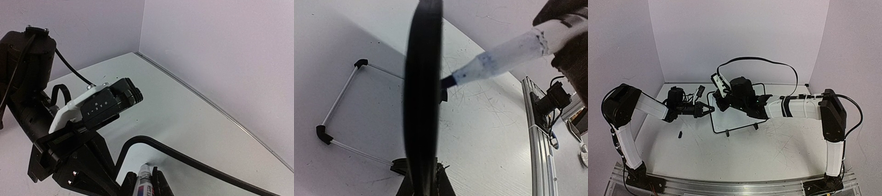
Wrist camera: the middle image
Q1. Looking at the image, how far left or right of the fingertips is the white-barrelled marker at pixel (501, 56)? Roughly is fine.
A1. Right 2 centimetres.

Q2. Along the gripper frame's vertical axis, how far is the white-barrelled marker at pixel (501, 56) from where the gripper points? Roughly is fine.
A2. Up 7 centimetres.

